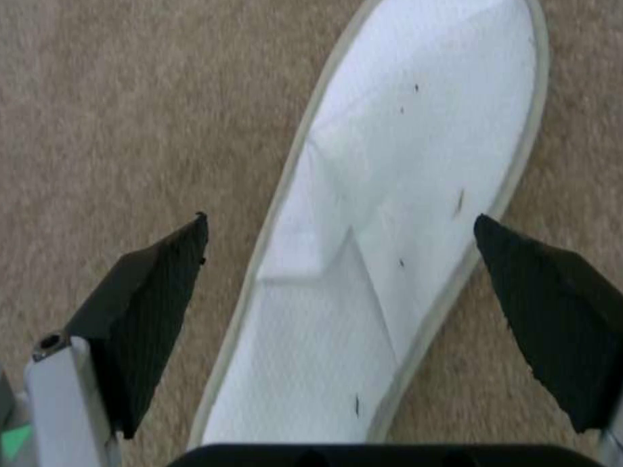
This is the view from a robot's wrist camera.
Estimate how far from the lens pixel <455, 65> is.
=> 16.1 cm
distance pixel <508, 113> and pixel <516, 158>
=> 1.8 cm
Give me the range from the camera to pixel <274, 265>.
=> 16.3 cm
